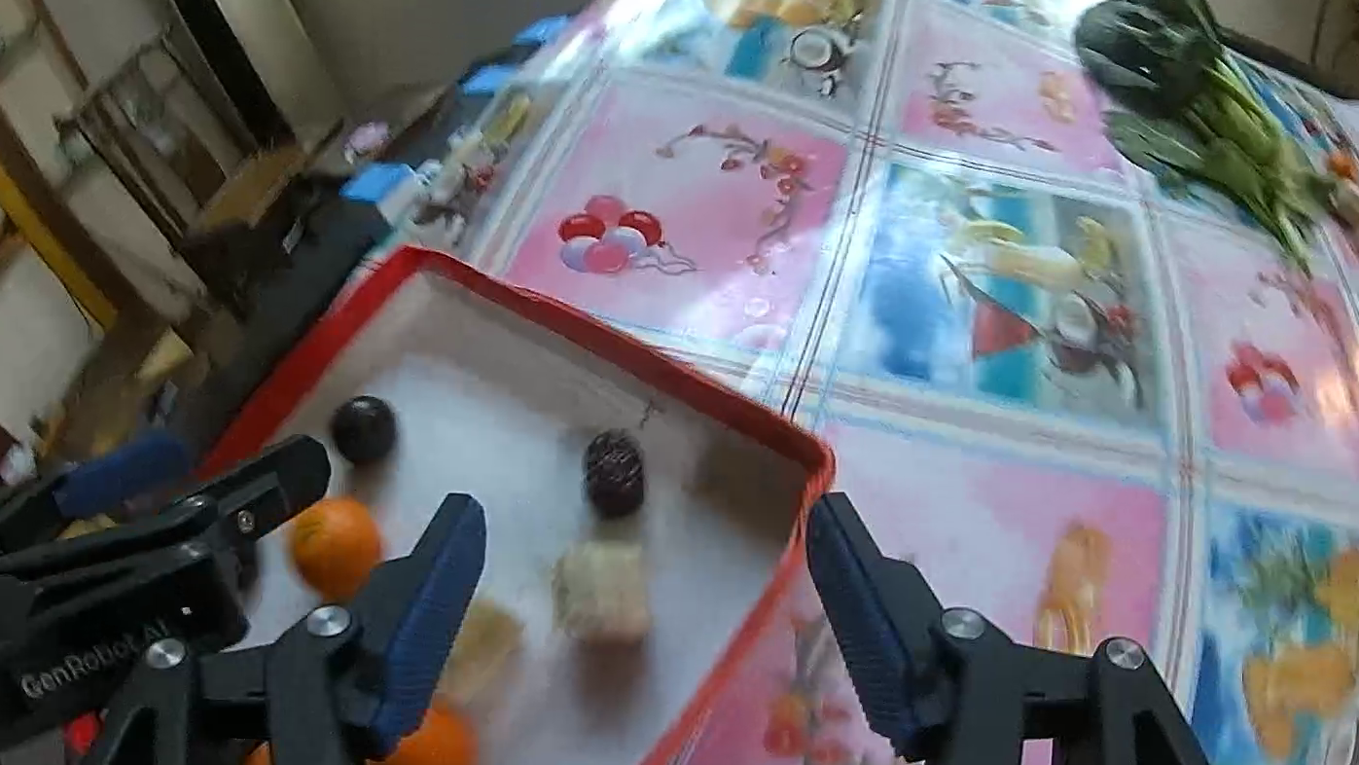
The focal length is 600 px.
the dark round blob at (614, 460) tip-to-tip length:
2.7 cm.
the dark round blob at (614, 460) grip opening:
1.8 cm.
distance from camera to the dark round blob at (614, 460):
18.0 cm.
